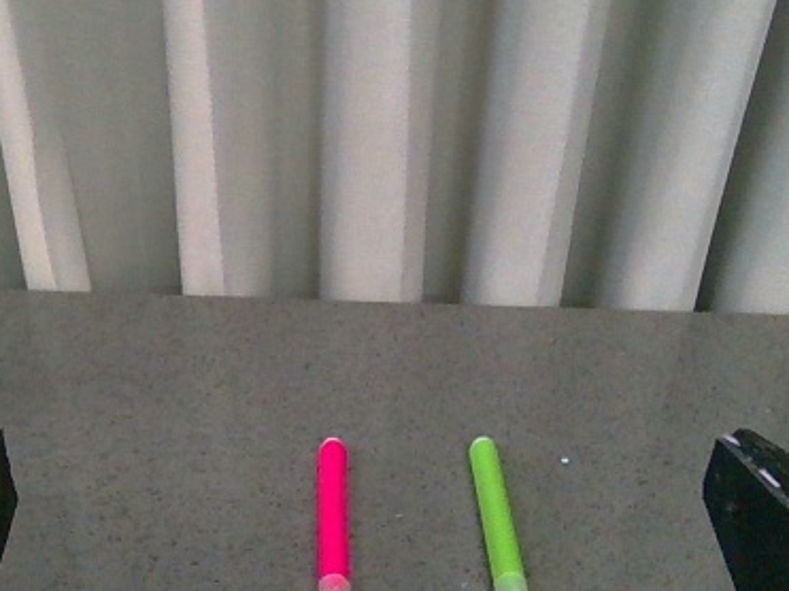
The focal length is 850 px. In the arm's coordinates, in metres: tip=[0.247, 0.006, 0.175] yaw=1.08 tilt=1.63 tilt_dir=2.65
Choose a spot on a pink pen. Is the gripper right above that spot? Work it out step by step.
Pink pen: pixel (332, 543)
Going straight down, the gripper lands: below the image
Gap right in the image ≈ 0.014 m
Gap up in the image ≈ 0.237 m
Image right, in the arm's axes = (cos(yaw), sin(yaw)) = (cos(1.08), sin(1.08)) = (0.471, 0.882)
Image up, in the arm's axes = (-sin(yaw), cos(yaw)) = (-0.882, 0.471)
Move = gap right × image right + gap up × image up = 0.014 × (0.471, 0.882) + 0.237 × (-0.882, 0.471) = (-0.202, 0.124) m
Target = tip + move = (0.247, 0.006) + (-0.202, 0.124) = (0.045, 0.130) m
Distance to move = √((-0.202)² + 0.124²) = 0.237 m
Lined up (within 0.02 m)? 0.237 ≥ 0.02, so no
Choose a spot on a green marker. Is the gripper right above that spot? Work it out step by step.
Green marker: pixel (498, 547)
Going straight down, the gripper lands: below the image
Gap right in the image ≈ 0.096 m
Gap up in the image ≈ 0.234 m
Image right, in the arm's axes = (cos(yaw), sin(yaw)) = (cos(1.08), sin(1.08)) = (0.471, 0.882)
Image up, in the arm's axes = (-sin(yaw), cos(yaw)) = (-0.882, 0.471)
Move = gap right × image right + gap up × image up = 0.096 × (0.471, 0.882) + 0.234 × (-0.882, 0.471) = (-0.161, 0.195) m
Target = tip + move = (0.247, 0.006) + (-0.161, 0.195) = (0.086, 0.201) m
Distance to move = √((-0.161)² + 0.195²) = 0.253 m
Lined up (within 0.02 m)? 0.253 ≥ 0.02, so no
